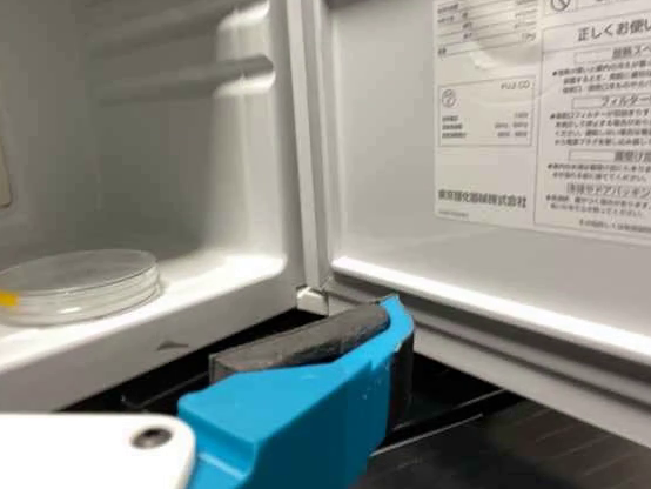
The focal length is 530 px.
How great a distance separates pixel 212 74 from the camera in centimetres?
40.8

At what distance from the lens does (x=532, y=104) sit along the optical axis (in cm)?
22.9

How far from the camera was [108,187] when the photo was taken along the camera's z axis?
0.564 m

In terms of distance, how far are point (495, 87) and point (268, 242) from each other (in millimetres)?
213

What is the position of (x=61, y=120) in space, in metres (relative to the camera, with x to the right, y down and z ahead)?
(-0.266, -0.125, 0.537)

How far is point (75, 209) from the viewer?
1.820ft

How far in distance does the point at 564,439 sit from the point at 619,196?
151 mm

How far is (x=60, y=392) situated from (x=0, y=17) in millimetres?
388

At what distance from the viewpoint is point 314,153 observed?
13.99 inches

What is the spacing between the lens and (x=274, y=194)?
1.265 feet

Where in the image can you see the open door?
(505, 121)

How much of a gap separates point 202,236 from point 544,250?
1.010ft

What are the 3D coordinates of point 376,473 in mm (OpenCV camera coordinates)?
(27, 120, 278)

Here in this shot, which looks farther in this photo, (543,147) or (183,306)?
(183,306)

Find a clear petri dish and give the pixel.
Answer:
(72,286)

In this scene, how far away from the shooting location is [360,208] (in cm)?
33.8

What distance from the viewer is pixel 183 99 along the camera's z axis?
445mm

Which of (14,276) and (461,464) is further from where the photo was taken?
(14,276)

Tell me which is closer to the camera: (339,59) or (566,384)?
(566,384)
